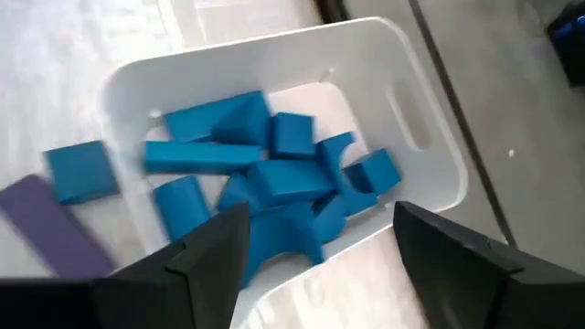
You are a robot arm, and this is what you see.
(1) Suppose the robot picks up the purple block at (71, 252), then the matt blue cube block at (293, 144). Which way does its hand move between the picks, left or right?
Solution: Right
(2) A vertical line starts at the photo's centre and slides sideways. To reach a side edge without ever crossing the purple block at (71, 252), which way should it slide, right or left?
Solution: Right
